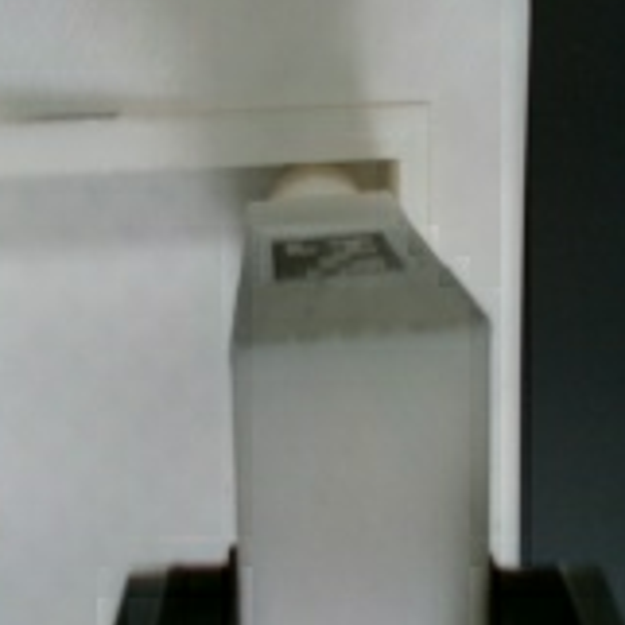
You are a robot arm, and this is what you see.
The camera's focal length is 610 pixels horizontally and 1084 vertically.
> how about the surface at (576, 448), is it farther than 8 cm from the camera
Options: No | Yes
Yes
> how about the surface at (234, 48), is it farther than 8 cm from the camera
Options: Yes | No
Yes
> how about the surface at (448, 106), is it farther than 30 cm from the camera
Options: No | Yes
No
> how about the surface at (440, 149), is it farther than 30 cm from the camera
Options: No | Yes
No
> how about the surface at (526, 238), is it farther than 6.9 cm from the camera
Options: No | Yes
Yes
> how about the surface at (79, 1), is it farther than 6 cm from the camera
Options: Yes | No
Yes
